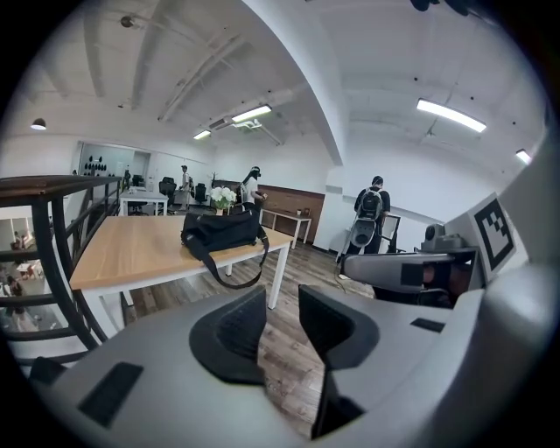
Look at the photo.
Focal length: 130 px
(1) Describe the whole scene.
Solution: This is a wide fisheye view of a bright, open indoor space with white walls, a white ceiling and a wood-look floor. A light wooden table stands beside a dark railing on the left, and a few people are standing farther back in the room. The dark jaws of a gripper fill the lower part of the view.
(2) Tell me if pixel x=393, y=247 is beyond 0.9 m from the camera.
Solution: yes
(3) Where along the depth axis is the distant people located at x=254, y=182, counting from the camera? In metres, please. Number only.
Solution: 2.59
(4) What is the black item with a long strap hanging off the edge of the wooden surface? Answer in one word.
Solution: Bag
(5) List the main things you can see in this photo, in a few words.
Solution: Tables, a bag, people, a railing, ceiling lights, gripper jaws
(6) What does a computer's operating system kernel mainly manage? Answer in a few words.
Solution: Hardware resources and running programs
